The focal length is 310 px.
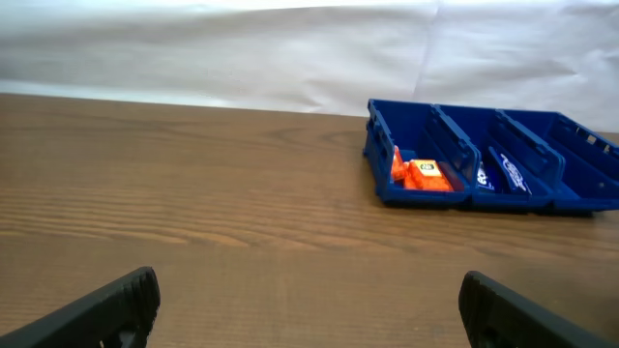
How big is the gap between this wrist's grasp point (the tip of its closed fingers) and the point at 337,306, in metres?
0.194

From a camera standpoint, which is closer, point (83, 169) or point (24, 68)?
point (83, 169)

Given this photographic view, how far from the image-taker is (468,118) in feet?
1.536

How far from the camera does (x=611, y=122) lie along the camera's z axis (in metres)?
0.616

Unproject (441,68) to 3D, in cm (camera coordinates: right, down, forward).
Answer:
(24.4, -18.8, 54.7)

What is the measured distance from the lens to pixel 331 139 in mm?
526

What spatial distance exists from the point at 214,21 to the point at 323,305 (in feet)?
1.527

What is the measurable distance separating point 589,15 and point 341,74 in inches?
15.95

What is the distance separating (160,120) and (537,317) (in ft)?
1.883

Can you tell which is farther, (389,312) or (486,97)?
(486,97)

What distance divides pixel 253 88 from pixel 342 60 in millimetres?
167

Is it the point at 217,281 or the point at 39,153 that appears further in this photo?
the point at 39,153

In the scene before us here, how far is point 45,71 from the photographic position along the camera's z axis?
556 mm

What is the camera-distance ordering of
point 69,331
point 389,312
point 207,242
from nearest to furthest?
1. point 69,331
2. point 389,312
3. point 207,242

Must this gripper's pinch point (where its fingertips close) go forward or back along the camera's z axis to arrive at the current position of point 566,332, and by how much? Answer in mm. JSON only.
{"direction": "back", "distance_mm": 35}

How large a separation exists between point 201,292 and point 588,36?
704 millimetres

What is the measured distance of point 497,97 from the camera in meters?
0.578

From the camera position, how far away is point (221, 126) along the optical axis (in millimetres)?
538

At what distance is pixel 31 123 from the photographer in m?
0.499

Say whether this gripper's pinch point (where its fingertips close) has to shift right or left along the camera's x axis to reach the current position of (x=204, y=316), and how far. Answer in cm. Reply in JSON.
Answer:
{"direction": "left", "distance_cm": 8.1}

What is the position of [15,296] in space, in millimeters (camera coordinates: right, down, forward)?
(-238, 101, 258)

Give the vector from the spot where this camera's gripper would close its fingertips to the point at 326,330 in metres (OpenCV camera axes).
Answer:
(0.019, 0.090, 0.157)

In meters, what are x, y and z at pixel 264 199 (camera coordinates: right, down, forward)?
(-0.047, 0.030, 0.386)

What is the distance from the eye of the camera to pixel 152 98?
587 mm

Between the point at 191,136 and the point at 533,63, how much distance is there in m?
0.600

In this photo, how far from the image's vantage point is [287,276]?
0.965ft

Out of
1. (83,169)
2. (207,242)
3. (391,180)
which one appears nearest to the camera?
(207,242)
